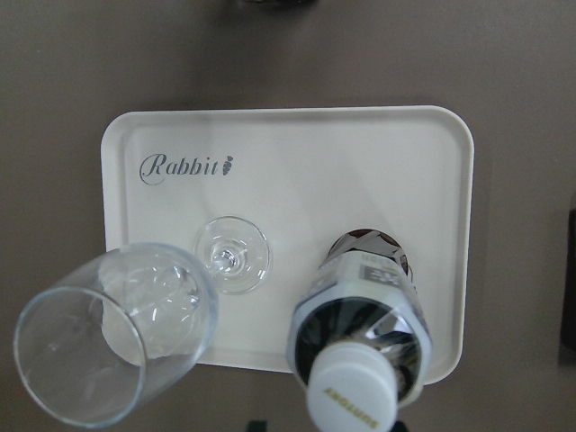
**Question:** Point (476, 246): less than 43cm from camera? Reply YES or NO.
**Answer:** YES.

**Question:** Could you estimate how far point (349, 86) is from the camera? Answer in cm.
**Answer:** Approx. 33.0cm.

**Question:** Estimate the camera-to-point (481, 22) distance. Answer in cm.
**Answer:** Approx. 30.6cm.

